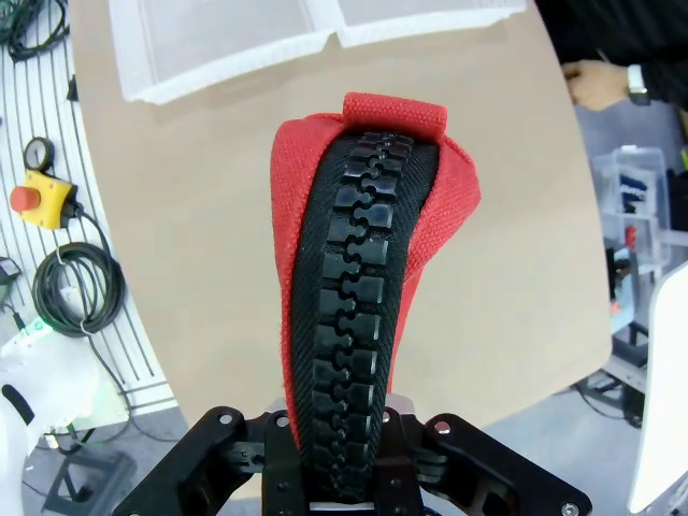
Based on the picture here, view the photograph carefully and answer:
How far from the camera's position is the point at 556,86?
41.7cm

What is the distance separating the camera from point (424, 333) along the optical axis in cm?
45.0

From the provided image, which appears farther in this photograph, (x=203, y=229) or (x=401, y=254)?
(x=203, y=229)

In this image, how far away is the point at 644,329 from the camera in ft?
4.28

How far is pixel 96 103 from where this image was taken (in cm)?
36.6

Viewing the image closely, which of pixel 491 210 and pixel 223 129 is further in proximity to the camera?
pixel 491 210

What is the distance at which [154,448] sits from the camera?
132.8 cm

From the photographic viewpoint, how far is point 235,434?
98mm

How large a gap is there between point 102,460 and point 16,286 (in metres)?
1.23

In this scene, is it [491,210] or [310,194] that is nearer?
[310,194]

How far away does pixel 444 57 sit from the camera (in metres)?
0.40

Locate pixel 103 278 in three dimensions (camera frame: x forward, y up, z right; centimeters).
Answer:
(51.9, -2.0, -36.7)

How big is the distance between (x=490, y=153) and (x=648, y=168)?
1561 millimetres

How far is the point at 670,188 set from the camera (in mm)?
1359

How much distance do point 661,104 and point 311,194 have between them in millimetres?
2259

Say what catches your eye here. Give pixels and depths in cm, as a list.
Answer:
- red pouch [366, 291]: 7.2 cm
- red stop button [38, 198]: 43.6 cm

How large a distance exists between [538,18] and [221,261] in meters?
0.51

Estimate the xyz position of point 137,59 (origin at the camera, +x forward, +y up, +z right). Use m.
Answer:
(0.336, 0.221, -0.222)
